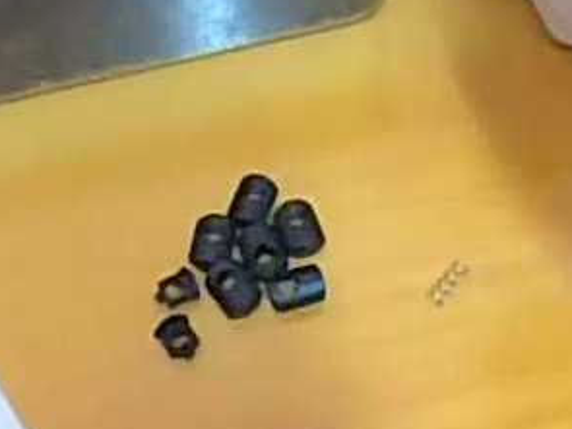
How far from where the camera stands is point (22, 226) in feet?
1.47

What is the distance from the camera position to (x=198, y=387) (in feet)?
1.36

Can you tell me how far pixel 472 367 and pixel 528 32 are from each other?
14.6 centimetres

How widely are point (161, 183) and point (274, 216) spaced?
0.04 metres

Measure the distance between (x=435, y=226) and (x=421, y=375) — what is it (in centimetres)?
5.8

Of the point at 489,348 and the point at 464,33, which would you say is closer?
the point at 489,348

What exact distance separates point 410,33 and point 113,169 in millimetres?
131

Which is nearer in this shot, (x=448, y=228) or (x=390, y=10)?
(x=448, y=228)

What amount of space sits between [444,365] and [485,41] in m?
0.14

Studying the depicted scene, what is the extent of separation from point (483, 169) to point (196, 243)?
0.11 m

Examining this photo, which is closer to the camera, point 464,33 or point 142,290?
point 142,290

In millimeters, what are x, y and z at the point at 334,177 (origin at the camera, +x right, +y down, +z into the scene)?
(18, -14, 452)

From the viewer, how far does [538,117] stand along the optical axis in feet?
1.53

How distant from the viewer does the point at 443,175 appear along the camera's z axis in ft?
1.49

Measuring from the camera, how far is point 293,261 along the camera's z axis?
435 mm

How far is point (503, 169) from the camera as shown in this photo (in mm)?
456

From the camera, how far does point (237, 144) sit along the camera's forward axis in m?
0.46

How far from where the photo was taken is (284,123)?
46.3 cm

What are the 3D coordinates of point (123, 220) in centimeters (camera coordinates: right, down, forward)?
(-5.9, 0.2, 44.2)

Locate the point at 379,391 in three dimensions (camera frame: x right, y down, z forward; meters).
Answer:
(0.032, 0.061, 0.413)

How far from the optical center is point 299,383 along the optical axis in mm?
415
